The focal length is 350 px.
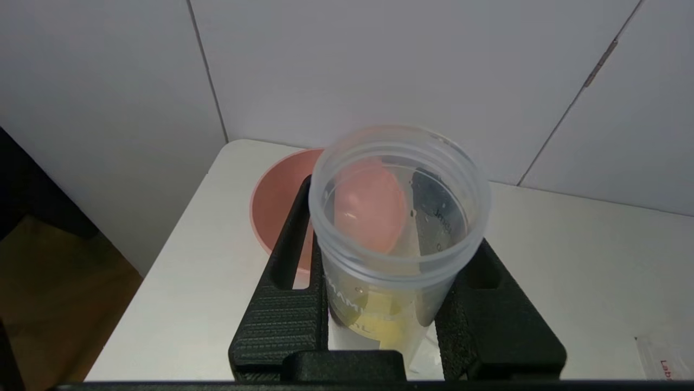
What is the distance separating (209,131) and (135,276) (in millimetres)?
810

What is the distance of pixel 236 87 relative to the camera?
418 mm

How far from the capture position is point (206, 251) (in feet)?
1.28

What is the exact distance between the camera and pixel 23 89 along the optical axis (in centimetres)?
47.1

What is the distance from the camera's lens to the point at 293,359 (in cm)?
6.5

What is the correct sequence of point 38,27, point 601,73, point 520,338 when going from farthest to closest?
1. point 38,27
2. point 601,73
3. point 520,338

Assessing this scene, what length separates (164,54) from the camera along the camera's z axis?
0.39m

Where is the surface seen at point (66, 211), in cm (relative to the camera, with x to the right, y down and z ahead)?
(-56.8, 3.8, 71.1)

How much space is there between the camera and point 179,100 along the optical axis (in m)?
0.45

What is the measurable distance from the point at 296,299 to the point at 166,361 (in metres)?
0.32

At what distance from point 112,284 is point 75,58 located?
864 mm

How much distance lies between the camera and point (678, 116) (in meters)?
0.34

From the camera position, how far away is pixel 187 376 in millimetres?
314

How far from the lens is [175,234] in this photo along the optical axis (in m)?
0.40

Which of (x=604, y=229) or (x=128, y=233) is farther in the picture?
(x=128, y=233)

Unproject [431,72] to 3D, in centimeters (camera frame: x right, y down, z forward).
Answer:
(9.1, -12.3, 35.8)

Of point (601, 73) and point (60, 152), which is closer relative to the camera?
point (601, 73)

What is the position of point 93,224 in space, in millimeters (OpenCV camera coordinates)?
(-562, 71, 780)

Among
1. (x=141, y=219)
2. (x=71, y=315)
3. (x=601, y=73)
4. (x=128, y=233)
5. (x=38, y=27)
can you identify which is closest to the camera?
(x=601, y=73)

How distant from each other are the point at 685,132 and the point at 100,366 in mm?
617

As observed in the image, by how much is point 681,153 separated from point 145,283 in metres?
0.59

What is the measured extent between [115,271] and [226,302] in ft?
3.08

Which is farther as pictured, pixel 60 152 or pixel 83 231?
pixel 83 231
